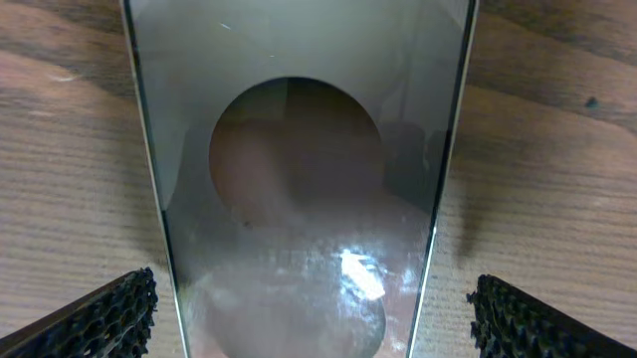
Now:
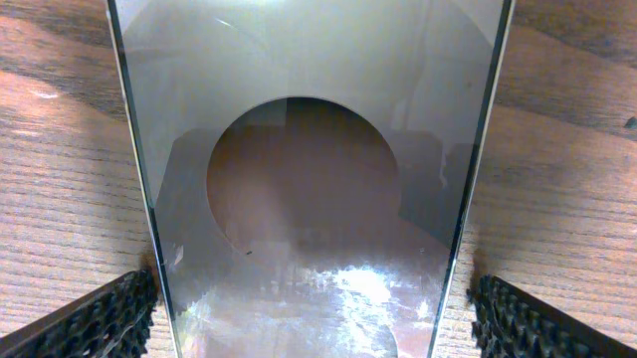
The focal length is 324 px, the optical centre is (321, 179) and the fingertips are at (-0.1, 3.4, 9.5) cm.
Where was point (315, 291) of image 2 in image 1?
[309, 259]
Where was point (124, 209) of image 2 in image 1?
[132, 185]
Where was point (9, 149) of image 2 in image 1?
[25, 129]
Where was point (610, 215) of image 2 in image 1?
[576, 188]
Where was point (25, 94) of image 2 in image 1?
[41, 78]
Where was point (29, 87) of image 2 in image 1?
[45, 70]
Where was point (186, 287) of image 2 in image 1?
[190, 258]
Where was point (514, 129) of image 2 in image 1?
[487, 108]
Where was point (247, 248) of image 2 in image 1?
[246, 219]
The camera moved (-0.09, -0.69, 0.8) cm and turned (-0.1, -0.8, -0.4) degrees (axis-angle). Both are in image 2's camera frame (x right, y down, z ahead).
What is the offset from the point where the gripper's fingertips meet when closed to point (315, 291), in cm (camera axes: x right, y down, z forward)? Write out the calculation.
Match in image 1: (309, 259)
Lens distortion: small
With the camera's turn undone = (309, 259) rotated by (0.1, 0.8, 0.4) degrees = (313, 258)
Shift in y = 258 - 291 = -33 px
Pixels from centre = 258 - 179 = 79 px
Depth = (focal length * move down - pixels from centre * move ahead) / shift = (324 * (-0.69) - 79 * 0.8) / (-33) = (-223.56 - 63.2) / (-33) = -286.76 / (-33) = 8.7 cm
Right of the camera = (x - centre x) * depth / focal length = (315 - 321) * 8.7 / 324 = -0.2 cm
Down from the camera = (y - centre y) * depth / focal length = (291 - 179) * 8.7 / 324 = 3.0 cm
From the fingertips = (right, down, depth) - fingertips = (-0.2, 3.0, 8.7) - (-0.1, 3.4, 9.5) = (-0.1, -0.4, -0.8) cm
Would the fingertips close on that exact spot? yes
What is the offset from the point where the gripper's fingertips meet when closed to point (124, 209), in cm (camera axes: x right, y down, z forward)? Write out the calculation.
Match in image 1: (132, 185)
Lens distortion: small
With the camera's turn undone = (132, 185) rotated by (0.1, 0.8, 0.4) degrees = (138, 183)
Shift in y = 183 - 209 = -26 px
Pixels from centre = 183 - 179 = 4 px
Depth = (focal length * move down - pixels from centre * move ahead) / shift = (324 * (-0.69) - 4 * 0.8) / (-26) = (-223.56 - 3.2) / (-26) = -226.76 / (-26) = 8.7 cm
Right of the camera = (x - centre x) * depth / focal length = (124 - 321) * 8.7 / 324 = -5.3 cm
Down from the camera = (y - centre y) * depth / focal length = (209 - 179) * 8.7 / 324 = 0.8 cm
From the fingertips = (right, down, depth) - fingertips = (-5.3, 0.8, 8.7) - (-0.1, 3.4, 9.5) = (-5.2, -2.6, -0.8) cm
Would the fingertips close on that exact spot? no
